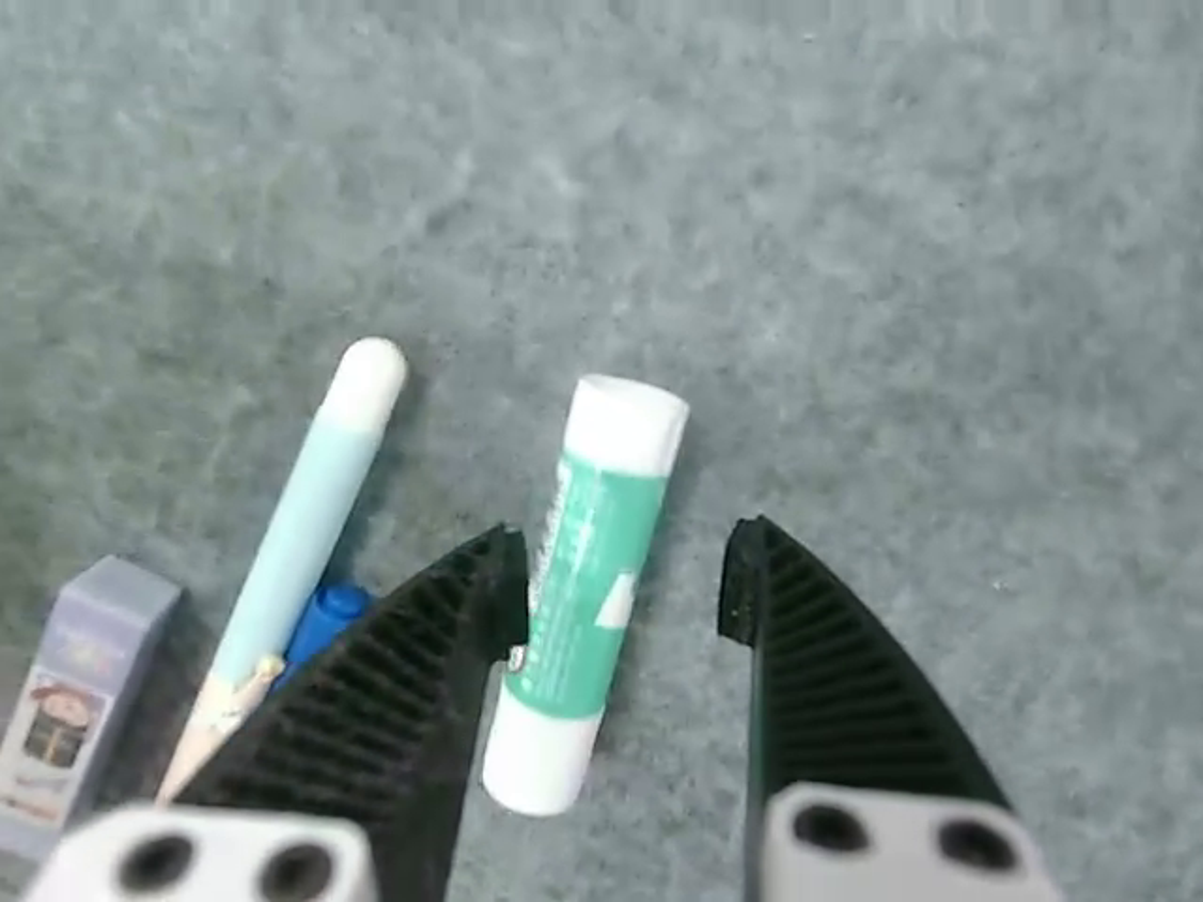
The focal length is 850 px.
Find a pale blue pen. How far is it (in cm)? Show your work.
Position in the image: (301, 527)
Opposite edges: (255, 561), (315, 587)
Apparent span = sqrt((315 - 255)**2 + (587 - 561)**2) = 65 px
Physical span ~ 1.1 cm
Depth = focal length * physical span / apparent span = 850 * 1.1 / 65 = 14.4 cm
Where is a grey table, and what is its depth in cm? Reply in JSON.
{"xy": [903, 226], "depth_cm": 14.6}
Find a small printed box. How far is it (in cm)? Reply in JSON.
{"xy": [76, 684], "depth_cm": 15.2}
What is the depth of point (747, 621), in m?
0.12
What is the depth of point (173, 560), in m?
0.16
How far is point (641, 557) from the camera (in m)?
0.15
